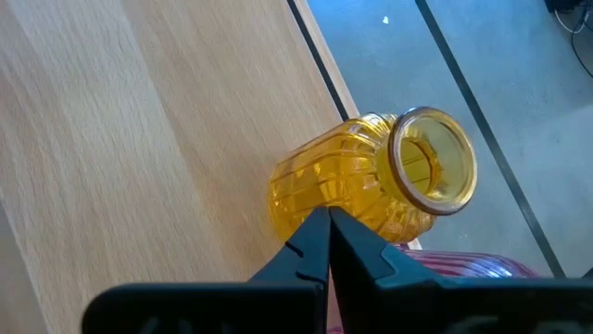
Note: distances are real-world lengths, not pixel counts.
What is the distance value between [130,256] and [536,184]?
1.966m

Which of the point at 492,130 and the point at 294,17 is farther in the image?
the point at 492,130

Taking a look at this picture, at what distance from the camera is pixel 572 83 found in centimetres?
189.4

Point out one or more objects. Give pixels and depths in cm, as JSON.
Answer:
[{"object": "yellow vase", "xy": [357, 189], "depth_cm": 12.1}]

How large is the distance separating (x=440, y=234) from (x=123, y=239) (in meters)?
1.375

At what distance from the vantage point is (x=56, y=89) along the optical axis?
16.5 centimetres

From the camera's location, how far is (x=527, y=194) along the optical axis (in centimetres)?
155.1

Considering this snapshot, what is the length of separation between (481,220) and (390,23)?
1.054 metres

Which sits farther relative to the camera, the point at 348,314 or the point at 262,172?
the point at 262,172

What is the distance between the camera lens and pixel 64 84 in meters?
0.166

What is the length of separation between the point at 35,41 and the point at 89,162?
0.075 meters

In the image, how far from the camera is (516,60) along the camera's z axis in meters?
1.763

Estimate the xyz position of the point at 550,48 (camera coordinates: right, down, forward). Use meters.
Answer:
(1.583, -0.755, 1.898)

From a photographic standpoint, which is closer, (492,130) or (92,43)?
(92,43)

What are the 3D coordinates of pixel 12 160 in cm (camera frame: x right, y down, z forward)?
(-14.8, -0.4, 15.2)

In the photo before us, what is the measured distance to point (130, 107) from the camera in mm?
175

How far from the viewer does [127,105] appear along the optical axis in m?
0.175

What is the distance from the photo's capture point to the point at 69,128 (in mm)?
163
